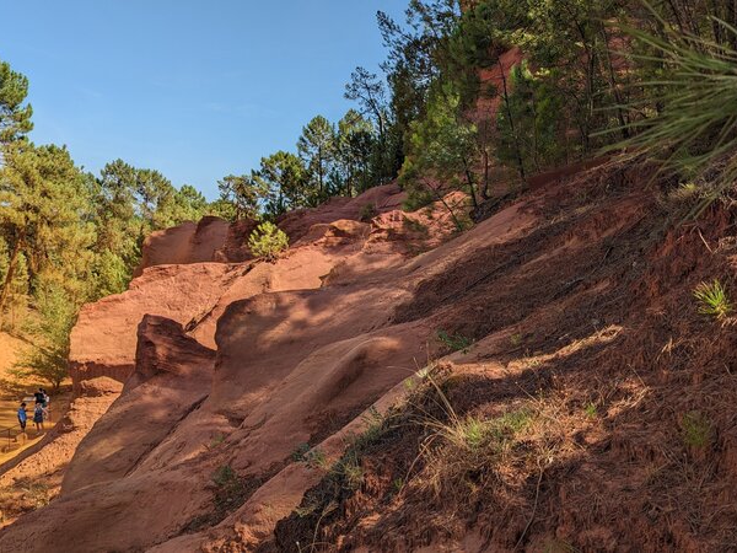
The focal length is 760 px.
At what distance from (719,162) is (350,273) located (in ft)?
42.1

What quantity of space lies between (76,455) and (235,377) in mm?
4759

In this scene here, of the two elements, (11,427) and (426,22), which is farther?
(426,22)

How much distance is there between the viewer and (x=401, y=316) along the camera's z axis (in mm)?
12592

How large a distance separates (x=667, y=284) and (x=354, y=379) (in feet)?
14.0

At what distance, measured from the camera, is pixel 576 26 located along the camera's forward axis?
62.1 ft

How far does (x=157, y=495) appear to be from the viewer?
32.8 feet

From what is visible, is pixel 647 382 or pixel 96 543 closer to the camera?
pixel 647 382

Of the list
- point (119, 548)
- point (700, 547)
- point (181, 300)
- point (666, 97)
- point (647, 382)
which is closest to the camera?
point (666, 97)

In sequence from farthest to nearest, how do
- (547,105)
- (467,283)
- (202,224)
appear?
(202,224) > (547,105) > (467,283)

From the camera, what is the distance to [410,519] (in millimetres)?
5174

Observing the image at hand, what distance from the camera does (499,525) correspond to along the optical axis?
4677 mm

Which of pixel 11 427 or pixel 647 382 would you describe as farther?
pixel 11 427

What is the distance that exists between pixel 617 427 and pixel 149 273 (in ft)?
85.7

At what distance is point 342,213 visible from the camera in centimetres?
3239

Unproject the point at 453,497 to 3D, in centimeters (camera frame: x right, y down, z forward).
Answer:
(57, 148, 512)

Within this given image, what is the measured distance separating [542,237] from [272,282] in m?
13.6

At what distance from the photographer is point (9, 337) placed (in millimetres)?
49375

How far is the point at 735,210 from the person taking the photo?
6.51 meters

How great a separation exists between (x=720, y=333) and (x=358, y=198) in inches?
1146

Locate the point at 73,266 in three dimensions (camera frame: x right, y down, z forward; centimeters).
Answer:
(-2028, -72, 5092)

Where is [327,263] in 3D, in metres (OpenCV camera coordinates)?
(-1.37, -0.43, 25.04)

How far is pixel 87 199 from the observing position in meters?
68.7
